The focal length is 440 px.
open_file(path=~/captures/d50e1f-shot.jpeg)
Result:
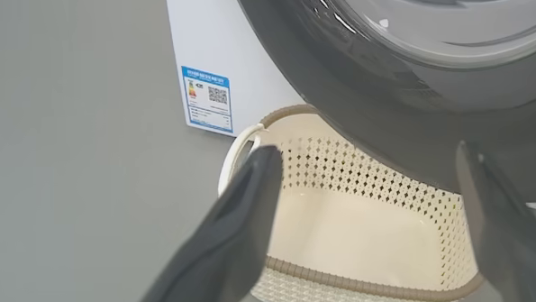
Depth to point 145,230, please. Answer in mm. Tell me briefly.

Roughly 632 millimetres.

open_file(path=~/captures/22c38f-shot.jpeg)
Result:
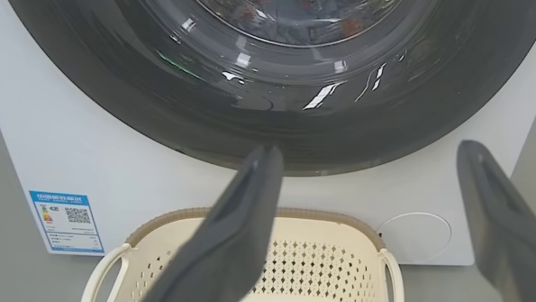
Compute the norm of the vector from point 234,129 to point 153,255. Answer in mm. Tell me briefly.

roughly 193 millimetres

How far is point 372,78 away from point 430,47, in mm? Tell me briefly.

Looks like 67 millimetres.

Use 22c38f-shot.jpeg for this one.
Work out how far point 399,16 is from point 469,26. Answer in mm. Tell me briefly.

Approximately 80 millimetres.

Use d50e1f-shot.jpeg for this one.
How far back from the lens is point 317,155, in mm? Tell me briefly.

Close to 613 millimetres.

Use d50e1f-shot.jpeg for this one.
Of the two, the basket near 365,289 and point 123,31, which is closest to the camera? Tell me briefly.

Should be the basket near 365,289.

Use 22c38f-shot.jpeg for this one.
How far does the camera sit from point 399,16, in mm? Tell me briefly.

It's roughly 416 millimetres from the lens.

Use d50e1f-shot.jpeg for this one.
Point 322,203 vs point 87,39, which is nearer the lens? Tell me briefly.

Point 322,203 sits closer.

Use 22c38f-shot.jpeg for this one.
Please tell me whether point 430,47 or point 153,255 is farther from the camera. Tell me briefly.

Probably point 153,255.

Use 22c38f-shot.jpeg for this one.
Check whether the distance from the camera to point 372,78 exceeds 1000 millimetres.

No.

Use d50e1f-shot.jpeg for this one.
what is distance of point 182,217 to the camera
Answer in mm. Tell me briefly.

Depth: 641 millimetres.

